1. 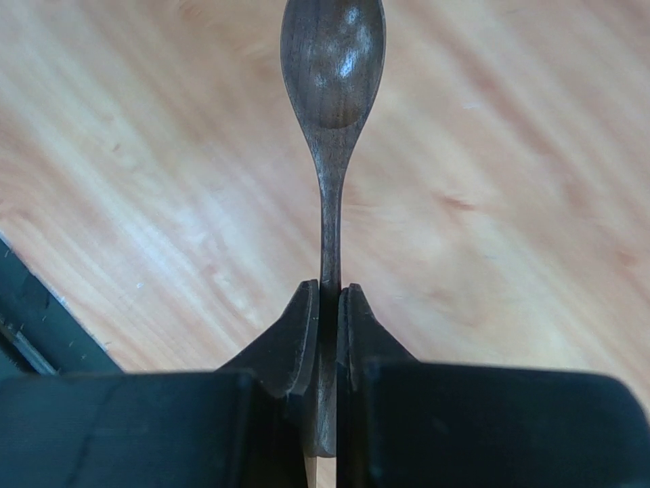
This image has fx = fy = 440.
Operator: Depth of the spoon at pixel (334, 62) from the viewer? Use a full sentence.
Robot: The camera is separated from the spoon at pixel (334, 62) by 12.6 centimeters.
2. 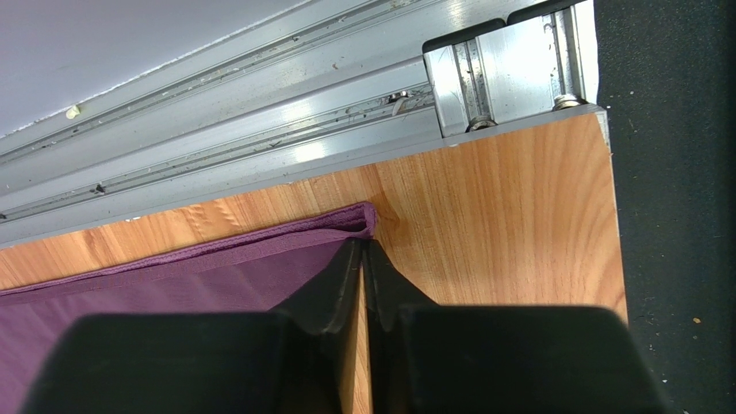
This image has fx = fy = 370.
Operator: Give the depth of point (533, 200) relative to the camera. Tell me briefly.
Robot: The distance from the camera to point (533, 200) is 12.5 centimeters.
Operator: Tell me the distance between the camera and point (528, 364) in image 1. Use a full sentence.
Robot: Relative to the camera, point (528, 364) in image 1 sits at a depth of 25.5 centimeters.
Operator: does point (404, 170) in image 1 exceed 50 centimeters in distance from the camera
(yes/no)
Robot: No.
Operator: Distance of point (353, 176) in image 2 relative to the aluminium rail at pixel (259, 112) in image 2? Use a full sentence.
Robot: The Euclidean distance from the aluminium rail at pixel (259, 112) in image 2 to point (353, 176) in image 2 measures 5.8 centimeters.
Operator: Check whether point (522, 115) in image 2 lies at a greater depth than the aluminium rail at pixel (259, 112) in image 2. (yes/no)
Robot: No.
